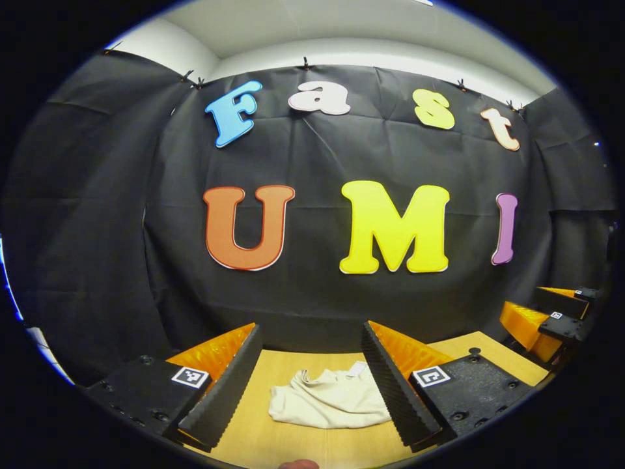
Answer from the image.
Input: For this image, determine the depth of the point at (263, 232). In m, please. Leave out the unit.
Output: 0.639
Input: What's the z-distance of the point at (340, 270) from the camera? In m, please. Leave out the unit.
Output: 0.621
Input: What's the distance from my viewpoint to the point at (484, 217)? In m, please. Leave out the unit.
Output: 0.565
